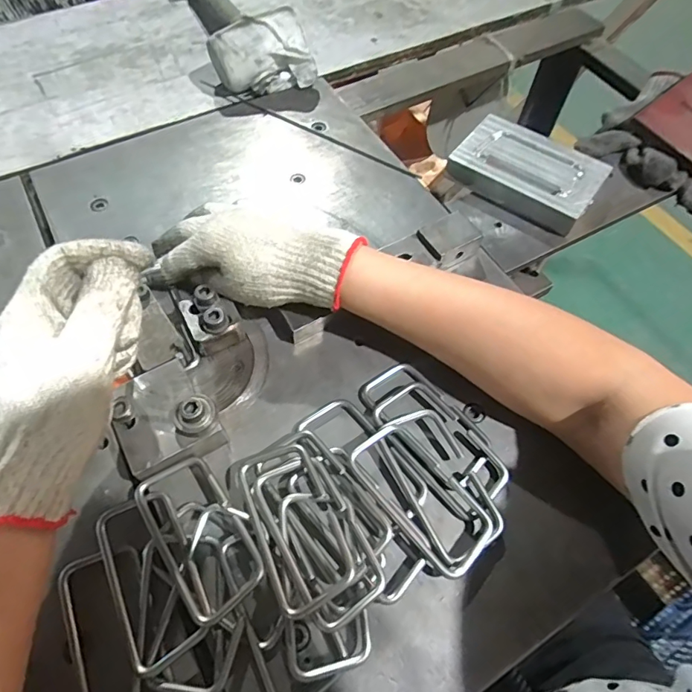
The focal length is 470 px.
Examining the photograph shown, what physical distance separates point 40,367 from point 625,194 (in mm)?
561

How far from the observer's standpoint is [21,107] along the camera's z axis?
1.817 ft

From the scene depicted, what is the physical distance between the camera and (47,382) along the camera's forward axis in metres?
0.241

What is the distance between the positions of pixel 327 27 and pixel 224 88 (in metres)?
0.198

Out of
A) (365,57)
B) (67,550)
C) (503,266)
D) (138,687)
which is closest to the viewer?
(138,687)

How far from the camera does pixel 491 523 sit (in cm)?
32.2

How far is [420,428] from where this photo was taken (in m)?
0.367

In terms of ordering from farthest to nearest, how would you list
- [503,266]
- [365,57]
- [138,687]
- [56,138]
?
[365,57]
[56,138]
[503,266]
[138,687]

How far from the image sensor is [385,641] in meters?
0.298

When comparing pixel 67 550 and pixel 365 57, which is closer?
pixel 67 550

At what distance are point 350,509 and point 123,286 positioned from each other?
19.9 centimetres

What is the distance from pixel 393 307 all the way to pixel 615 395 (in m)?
0.158

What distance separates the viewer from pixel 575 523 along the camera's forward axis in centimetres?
33.3

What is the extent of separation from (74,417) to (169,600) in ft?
0.458

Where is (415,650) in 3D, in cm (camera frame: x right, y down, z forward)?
(4.3, 19.0, 29.6)

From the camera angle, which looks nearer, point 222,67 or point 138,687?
point 138,687

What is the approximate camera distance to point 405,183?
499 millimetres

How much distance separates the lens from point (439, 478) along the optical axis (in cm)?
34.3

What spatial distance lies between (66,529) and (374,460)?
219mm

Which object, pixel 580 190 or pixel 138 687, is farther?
pixel 580 190

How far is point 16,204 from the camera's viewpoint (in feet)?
1.554

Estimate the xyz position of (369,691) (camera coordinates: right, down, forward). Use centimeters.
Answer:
(1.4, 20.9, 28.6)

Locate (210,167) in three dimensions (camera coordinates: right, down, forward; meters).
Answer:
(-0.143, -0.189, 0.500)
